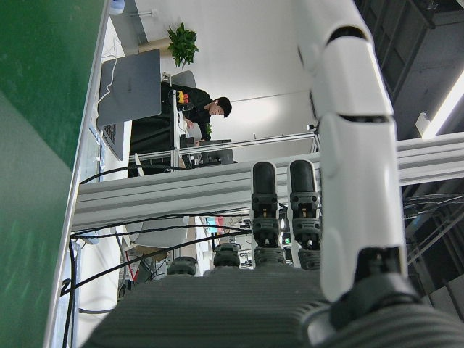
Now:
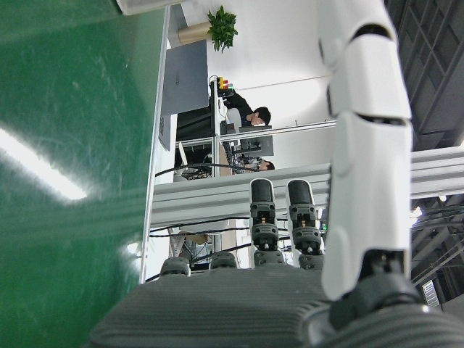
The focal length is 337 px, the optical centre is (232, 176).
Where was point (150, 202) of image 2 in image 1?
[77, 191]
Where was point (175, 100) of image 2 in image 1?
[127, 107]
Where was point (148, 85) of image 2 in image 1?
[79, 71]
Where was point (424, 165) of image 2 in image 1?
hidden
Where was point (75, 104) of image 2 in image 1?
out of view
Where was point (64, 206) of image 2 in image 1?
out of view
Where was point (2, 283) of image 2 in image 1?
out of view
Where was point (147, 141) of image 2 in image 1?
[75, 127]
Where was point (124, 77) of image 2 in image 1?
[45, 54]
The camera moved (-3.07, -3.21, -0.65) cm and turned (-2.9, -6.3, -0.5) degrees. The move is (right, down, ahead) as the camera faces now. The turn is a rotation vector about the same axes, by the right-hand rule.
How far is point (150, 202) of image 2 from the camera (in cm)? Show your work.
Match in image 1: (77, 191)
Lens distortion: small
Corrected for the turn = (77, 191) rotated by (2.9, 6.3, 0.5) degrees = (120, 173)
Parallax in x = 120 - 150 = -30 px
Pixels from centre = 120 - 232 = -112 px
Depth = (focal length × move right - pixels from centre × move ahead) / parallax = (337 × (-3.07) - (-112) × (-0.65)) / (-30) = (-1034.59 - 72.8) / (-30) = -1107.39 / (-30) = 36.9 cm
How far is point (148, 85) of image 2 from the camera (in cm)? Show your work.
Match in image 1: (79, 71)
Lens distortion: small
Corrected for the turn = (79, 71) rotated by (2.9, 6.3, 0.5) degrees = (121, 56)
Parallax in y = 56 - 85 = -29 px
Pixels from centre = 56 - 176 = -120 px
Depth = (focal length × move down - pixels from centre × move ahead) / parallax = (337 × (-3.21) - (-120) × (-0.65)) / (-29) = (-1081.77 - 78) / (-29) = -1159.77 / (-29) = 40.0 cm
